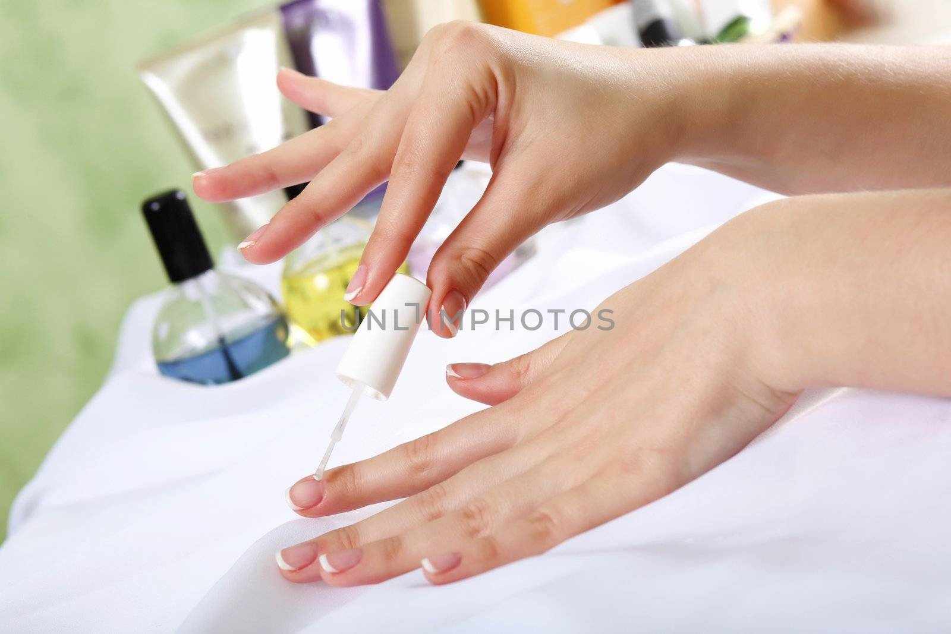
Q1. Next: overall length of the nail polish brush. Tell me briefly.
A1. Somewhere around 6.1 centimeters.

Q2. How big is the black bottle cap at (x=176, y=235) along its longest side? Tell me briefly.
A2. Somewhere around 3.4 centimeters.

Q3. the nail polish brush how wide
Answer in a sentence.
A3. My estimate is 1.6 centimeters.

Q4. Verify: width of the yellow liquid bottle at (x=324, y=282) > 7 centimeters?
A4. No.

